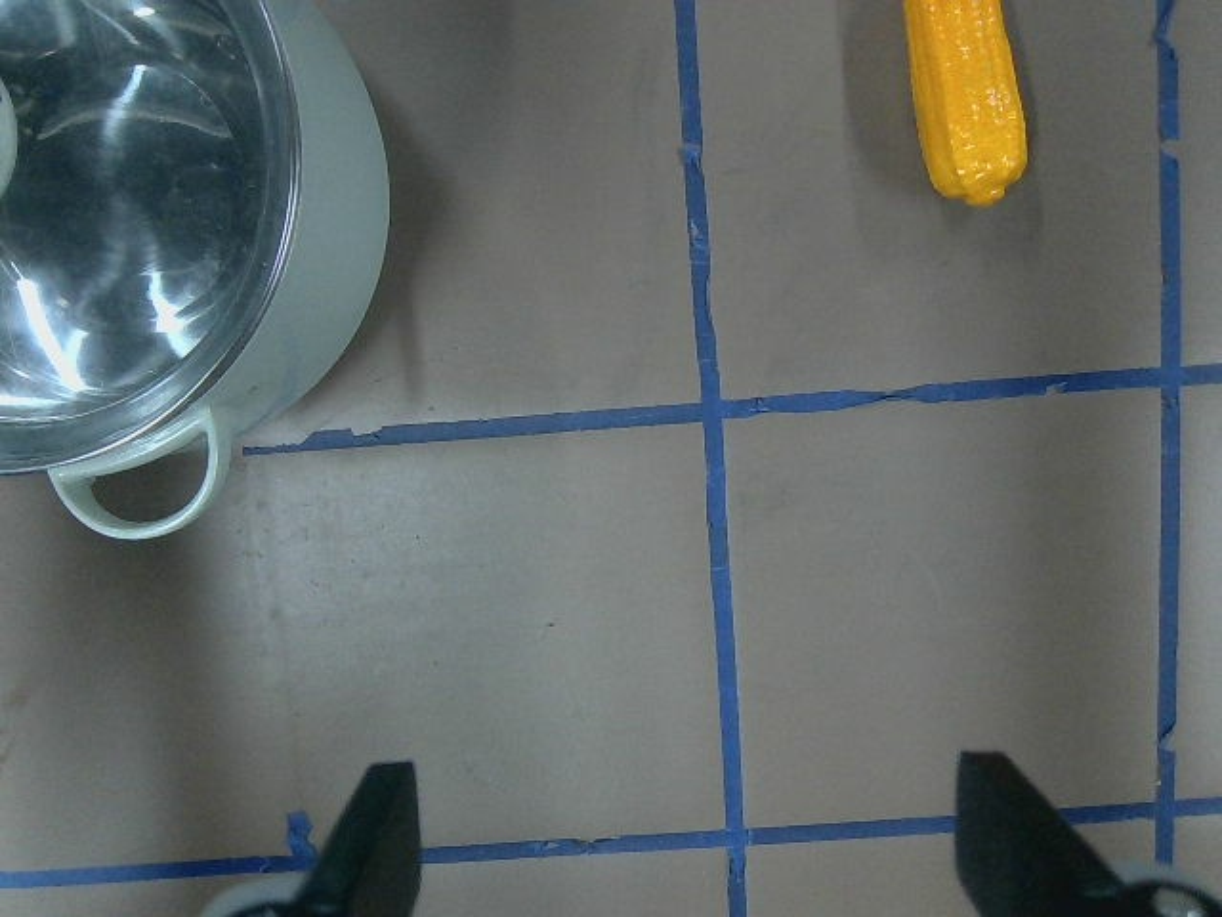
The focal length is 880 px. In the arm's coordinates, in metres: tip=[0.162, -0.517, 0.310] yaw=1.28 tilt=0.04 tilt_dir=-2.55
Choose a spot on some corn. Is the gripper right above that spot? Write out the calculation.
Corn: pixel (961, 62)
Spot straight below the gripper: (658, 529)
Error right in the image ≈ 0.140 m
Error up in the image ≈ 0.220 m
Image right, in the arm's axes = (cos(yaw), sin(yaw)) = (cos(1.28), sin(1.28)) = (0.287, 0.958)
Image up, in the arm's axes = (-sin(yaw), cos(yaw)) = (-0.958, 0.287)
Move = error right * image right + error up * image up = 0.140 * (0.287, 0.958) + 0.220 * (-0.958, 0.287) = (-0.171, 0.197) m
New position = tip + move = (0.162, -0.517) + (-0.171, 0.197) = (-0.009, -0.320) m
Length of the move = sqrt((-0.171)^2 + 0.197^2) = 0.261 m
Lined up (within 0.02 m)? 0.261 >= 0.02, so no
